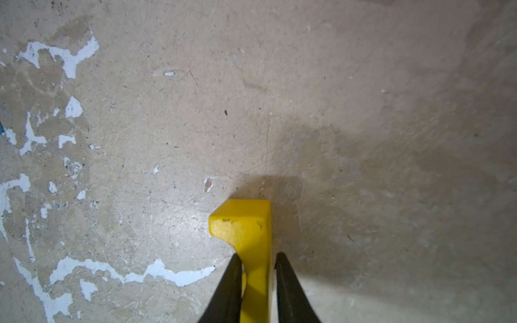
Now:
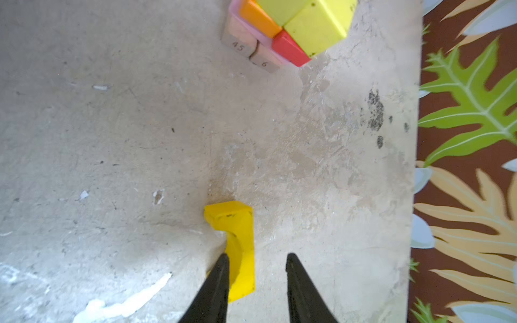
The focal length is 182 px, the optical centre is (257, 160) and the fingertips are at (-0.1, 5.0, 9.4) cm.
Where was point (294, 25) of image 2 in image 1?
out of view
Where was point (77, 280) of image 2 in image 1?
[150, 238]
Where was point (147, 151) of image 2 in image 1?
[201, 135]
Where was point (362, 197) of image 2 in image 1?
out of view
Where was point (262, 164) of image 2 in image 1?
[350, 165]
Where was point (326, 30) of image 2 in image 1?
out of view
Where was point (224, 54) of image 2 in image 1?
[297, 1]
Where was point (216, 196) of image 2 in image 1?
[270, 198]
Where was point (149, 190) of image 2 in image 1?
[200, 175]
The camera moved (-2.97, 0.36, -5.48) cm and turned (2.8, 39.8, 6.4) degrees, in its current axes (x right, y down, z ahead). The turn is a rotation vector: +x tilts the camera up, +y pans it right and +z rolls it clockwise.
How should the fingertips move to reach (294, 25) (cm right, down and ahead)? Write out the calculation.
In image 1: out of view, so can't triangulate
Depth by eye ≈ 11.5 cm
Right of the camera ≈ 2.3 cm
Down from the camera ≈ -8.0 cm
From the fingertips = (right, down, depth) - fingertips = (2.3, -8.0, 11.5) - (-0.1, 5.0, 9.4) = (2.4, -13.0, 2.1) cm
Between the fingers? no
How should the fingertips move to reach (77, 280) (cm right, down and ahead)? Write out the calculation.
In image 1: (150, 238)
Lens distortion: small
Corrected for the turn = (150, 238) rotated by (-2.8, -39.8, -6.4) degrees = (-229, 422)
Parallax in x = -229 - 77 = -306 px
Pixels from centre = -229 - 257 = -486 px
Depth = (focal length · move right - pixels from centre · move ahead) / parallax = (182 · (-2.97) - (-486) · (-5.48)) / (-306) = (-540.54 - 2663.28) / (-306) = -3203.82 / (-306) = 10.5 cm
Right of the camera ≈ -10.5 cm
Down from the camera ≈ 6.5 cm
From the fingertips = (right, down, depth) - fingertips = (-10.5, 6.5, 10.5) - (-0.1, 5.0, 9.4) = (-10.4, 1.5, 1.1) cm
Between the fingers? no
